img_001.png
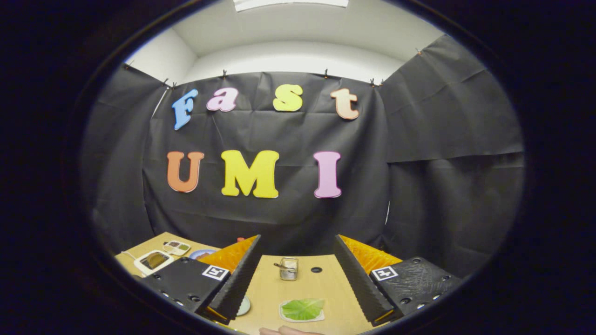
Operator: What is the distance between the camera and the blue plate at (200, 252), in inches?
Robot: 21.1 inches.
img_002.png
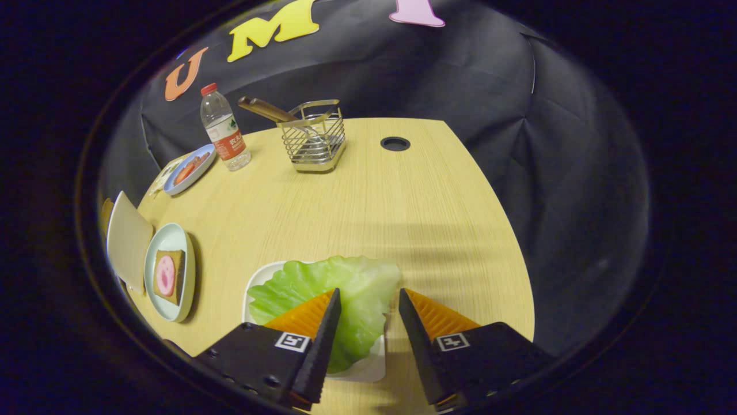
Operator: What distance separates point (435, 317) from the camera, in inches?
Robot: 3.6 inches.
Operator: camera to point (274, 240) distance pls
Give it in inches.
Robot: 7.9 inches.
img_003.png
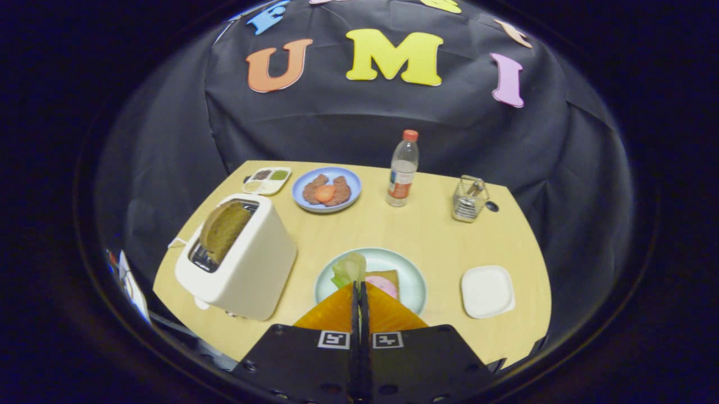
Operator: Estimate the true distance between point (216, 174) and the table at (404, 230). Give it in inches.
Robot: 39.4 inches.
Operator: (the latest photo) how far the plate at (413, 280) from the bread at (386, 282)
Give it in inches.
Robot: 2.1 inches.
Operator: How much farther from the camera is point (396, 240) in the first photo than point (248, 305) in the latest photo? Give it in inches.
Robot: 19.4 inches.
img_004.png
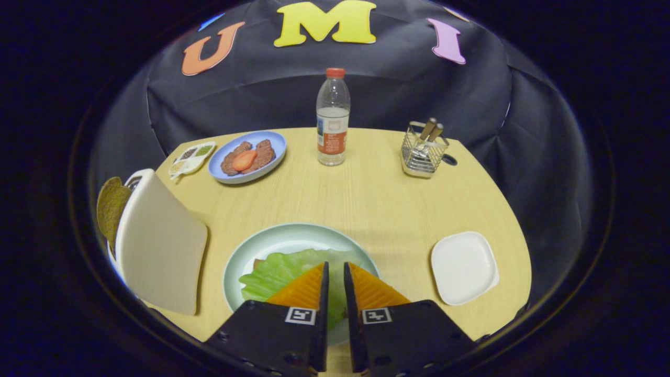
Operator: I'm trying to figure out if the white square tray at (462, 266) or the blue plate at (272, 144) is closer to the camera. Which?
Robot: The white square tray.
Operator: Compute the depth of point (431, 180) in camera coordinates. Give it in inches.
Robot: 13.9 inches.
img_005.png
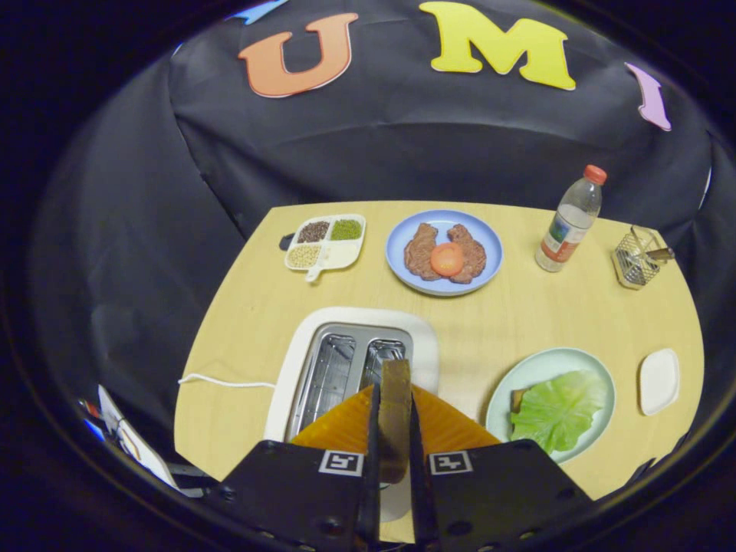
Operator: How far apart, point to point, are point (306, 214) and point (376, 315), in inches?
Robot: 18.9 inches.
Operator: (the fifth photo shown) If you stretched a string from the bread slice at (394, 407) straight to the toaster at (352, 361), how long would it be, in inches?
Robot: 3.1 inches.
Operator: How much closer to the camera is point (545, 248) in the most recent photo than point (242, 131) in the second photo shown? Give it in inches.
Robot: 6.6 inches.
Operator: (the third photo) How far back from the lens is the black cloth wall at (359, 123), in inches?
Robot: 26.1 inches.
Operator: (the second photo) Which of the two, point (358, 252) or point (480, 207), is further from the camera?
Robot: Point (480, 207).
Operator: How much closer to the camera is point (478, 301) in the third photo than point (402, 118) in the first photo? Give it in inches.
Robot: 17.4 inches.
